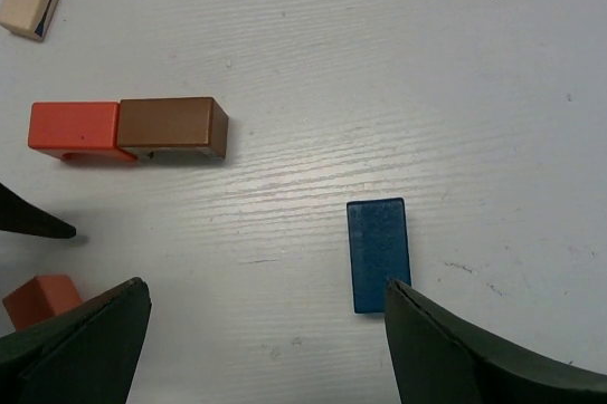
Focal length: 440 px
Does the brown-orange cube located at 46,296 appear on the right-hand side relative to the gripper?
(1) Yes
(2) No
2
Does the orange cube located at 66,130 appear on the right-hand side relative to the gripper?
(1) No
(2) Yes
1
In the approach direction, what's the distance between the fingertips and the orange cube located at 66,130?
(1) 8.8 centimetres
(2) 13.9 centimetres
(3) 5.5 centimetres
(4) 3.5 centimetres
2
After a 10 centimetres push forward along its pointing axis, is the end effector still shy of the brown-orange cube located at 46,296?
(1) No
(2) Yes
1
